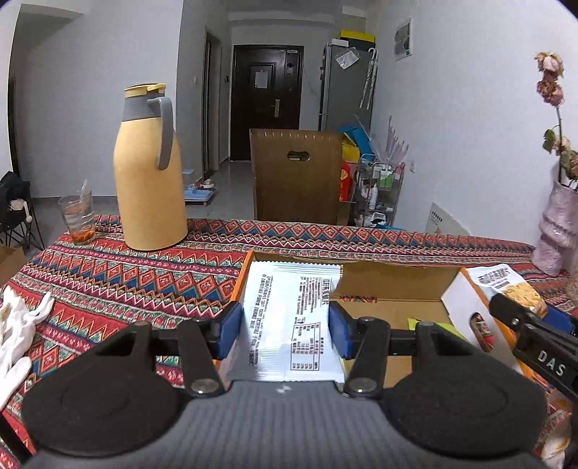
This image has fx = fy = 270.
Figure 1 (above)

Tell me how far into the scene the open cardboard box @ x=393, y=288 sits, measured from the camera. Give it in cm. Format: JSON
{"estimate_cm": 38}
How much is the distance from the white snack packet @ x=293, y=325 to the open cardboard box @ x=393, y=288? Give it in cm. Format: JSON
{"estimate_cm": 29}
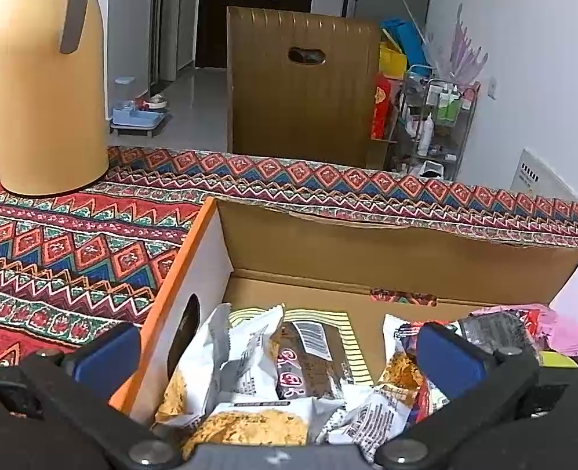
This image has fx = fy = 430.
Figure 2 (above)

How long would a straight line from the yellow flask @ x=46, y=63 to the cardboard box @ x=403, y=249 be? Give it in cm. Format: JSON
{"estimate_cm": 37}
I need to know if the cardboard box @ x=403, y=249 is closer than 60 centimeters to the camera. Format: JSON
{"estimate": true}
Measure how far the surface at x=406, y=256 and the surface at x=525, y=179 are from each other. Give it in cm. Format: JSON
{"estimate_cm": 128}
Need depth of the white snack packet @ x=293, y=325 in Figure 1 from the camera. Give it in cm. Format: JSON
{"estimate_cm": 14}
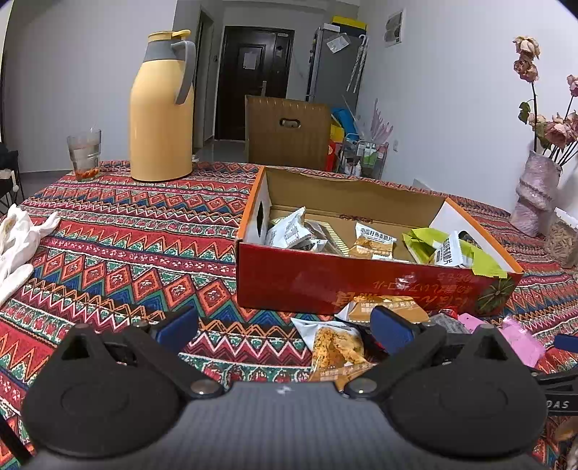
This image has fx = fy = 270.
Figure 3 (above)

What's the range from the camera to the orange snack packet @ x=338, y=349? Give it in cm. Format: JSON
{"estimate_cm": 18}
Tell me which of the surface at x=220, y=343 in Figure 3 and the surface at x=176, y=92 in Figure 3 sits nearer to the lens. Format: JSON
{"estimate": "surface at x=220, y=343 in Figure 3"}
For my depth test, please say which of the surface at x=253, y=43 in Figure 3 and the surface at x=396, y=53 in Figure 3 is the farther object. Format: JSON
{"estimate": "surface at x=253, y=43 in Figure 3"}
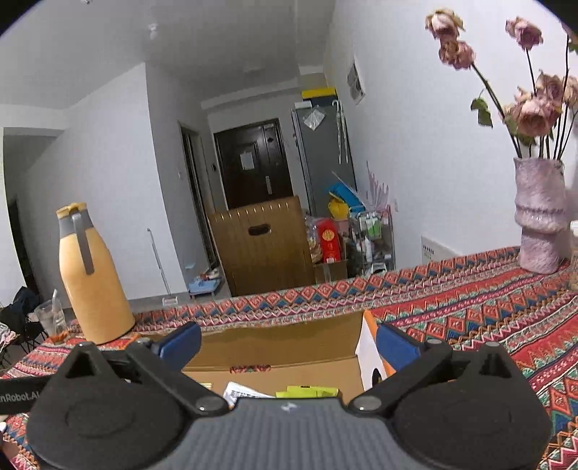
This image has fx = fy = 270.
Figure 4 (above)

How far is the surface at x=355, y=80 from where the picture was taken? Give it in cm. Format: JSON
{"estimate_cm": 178}
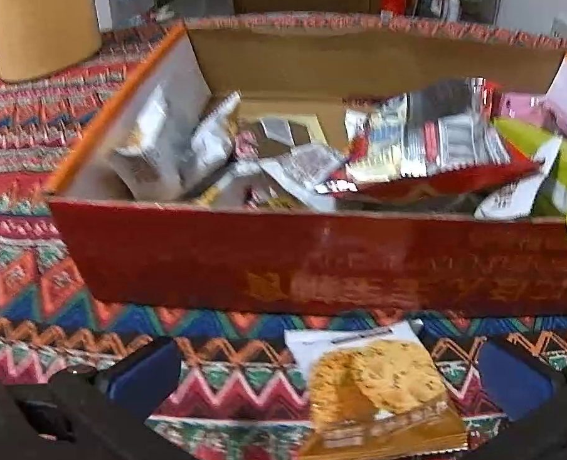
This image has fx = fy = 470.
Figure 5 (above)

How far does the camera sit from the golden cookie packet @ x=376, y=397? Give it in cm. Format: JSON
{"estimate_cm": 16}
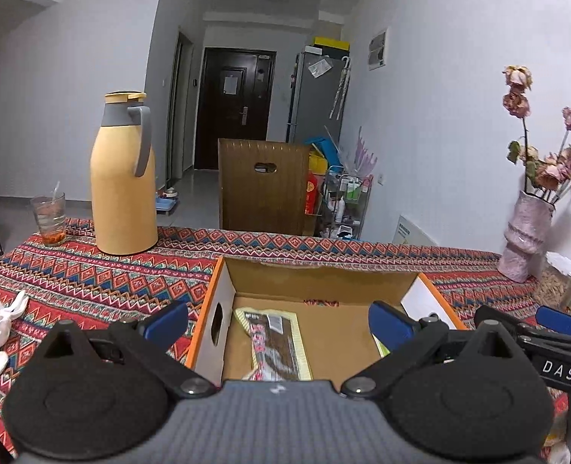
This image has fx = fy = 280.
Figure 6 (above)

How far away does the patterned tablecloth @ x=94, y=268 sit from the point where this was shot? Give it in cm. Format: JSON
{"estimate_cm": 43}
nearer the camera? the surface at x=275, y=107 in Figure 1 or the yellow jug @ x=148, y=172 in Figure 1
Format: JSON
{"estimate": "yellow jug @ x=148, y=172 in Figure 1"}
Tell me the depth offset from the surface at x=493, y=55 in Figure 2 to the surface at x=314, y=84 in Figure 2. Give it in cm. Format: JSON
{"estimate_cm": -60}
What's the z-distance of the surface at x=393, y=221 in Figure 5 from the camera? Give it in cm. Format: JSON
{"estimate_cm": 17}
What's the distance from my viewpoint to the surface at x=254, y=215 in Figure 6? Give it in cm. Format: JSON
{"estimate_cm": 117}
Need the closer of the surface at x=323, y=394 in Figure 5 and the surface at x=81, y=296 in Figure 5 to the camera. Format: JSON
{"estimate": "surface at x=323, y=394 in Figure 5"}
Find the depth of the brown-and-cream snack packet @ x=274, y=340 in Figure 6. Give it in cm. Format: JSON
{"estimate_cm": 34}
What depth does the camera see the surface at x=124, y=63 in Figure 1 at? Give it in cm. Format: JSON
{"estimate_cm": 193}
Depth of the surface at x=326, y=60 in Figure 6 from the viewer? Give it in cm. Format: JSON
{"estimate_cm": 259}
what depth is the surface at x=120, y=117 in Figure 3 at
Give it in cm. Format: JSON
{"estimate_cm": 221}
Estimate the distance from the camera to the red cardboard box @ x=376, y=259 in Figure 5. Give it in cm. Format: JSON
{"estimate_cm": 19}
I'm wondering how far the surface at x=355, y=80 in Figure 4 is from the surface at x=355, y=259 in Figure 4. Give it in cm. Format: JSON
{"estimate_cm": 146}
